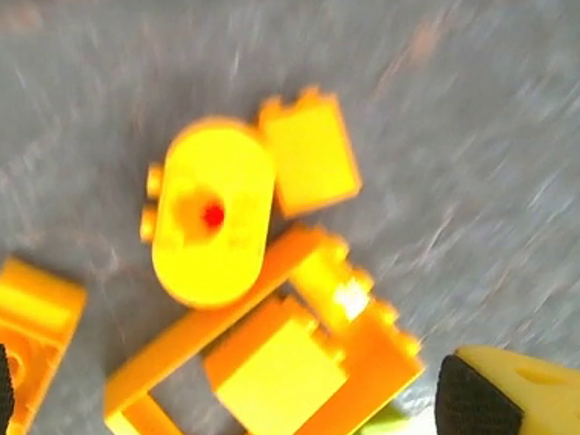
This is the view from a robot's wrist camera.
**Question:** Judging by the image, how wide do you think the hollow square is? In meters, please.
**Answer:** 0.042

**Question:** Give me the range from the camera to the hollow square. In meters, please.
**Answer:** 0.207

